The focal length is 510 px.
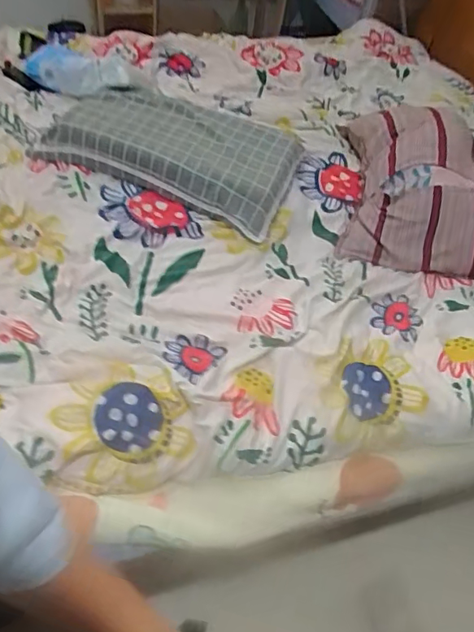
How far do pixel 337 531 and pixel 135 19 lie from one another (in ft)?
8.11

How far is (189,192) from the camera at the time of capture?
137.9 centimetres

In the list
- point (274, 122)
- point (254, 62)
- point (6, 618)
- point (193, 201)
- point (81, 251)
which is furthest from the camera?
point (254, 62)

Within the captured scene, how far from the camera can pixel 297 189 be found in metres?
1.50

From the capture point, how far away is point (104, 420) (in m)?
0.89

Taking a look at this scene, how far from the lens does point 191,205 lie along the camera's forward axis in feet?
4.55

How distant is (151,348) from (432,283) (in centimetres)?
72.7

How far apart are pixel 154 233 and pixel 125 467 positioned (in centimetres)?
63.1

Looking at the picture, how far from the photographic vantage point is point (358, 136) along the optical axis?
1629 mm

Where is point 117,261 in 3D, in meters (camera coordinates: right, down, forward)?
(-0.283, -0.127, 1.225)

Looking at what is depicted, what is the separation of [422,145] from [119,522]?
116.4cm

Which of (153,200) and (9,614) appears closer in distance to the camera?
(9,614)

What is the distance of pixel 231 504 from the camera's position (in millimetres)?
887

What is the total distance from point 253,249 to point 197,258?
5.75 inches

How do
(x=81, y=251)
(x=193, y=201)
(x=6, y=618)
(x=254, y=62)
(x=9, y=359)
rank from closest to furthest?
1. (x=6, y=618)
2. (x=9, y=359)
3. (x=81, y=251)
4. (x=193, y=201)
5. (x=254, y=62)

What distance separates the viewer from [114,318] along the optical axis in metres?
1.08

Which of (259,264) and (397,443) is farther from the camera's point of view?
(259,264)

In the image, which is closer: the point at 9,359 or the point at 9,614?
the point at 9,614

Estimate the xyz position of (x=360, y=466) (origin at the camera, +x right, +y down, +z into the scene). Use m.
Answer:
(0.245, 0.300, 0.987)

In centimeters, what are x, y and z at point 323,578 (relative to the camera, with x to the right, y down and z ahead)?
(20.9, 63.1, 116.9)

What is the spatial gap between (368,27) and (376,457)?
73.74 inches

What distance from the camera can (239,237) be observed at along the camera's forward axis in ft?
4.45

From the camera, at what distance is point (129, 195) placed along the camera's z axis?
1.42 m
